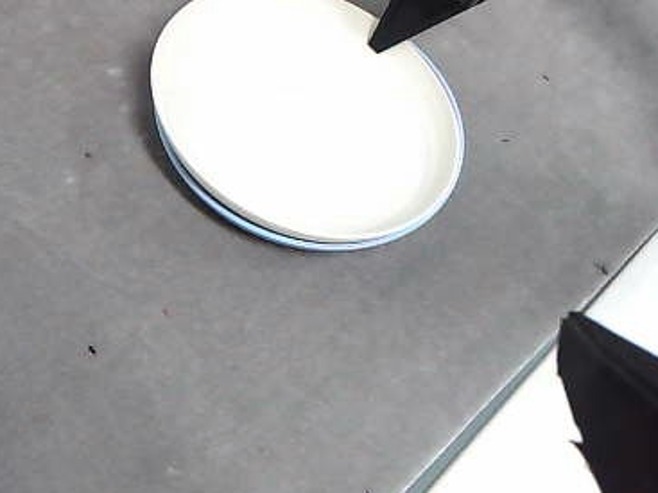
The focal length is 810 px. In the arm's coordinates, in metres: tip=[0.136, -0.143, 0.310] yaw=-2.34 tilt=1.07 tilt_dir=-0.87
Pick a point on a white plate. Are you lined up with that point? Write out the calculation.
White plate: at (325, 138)
Going straight down, the gripper lands: below the picture
Error right in the picture ~ 0.090 m
Error up in the picture ~ 0.282 m
Picture right, in the arm's axes = (cos(yaw), sin(yaw)) = (cos(-2.34), sin(-2.34)) = (-0.696, -0.718)
Picture up, in the arm's axes = (-sin(yaw), cos(yaw)) = (0.718, -0.696)
Move = error right * picture right + error up * picture up = 0.090 * (-0.696, -0.718) + 0.282 * (0.718, -0.696) = (0.140, -0.261) m
New position = tip + move = (0.136, -0.143) + (0.140, -0.261) = (0.276, -0.404) m
Length of the move = sqrt(0.140**2 + (-0.261)**2) = 0.296 m
Lined up (within 0.02 m)? 0.296 >= 0.02, so no
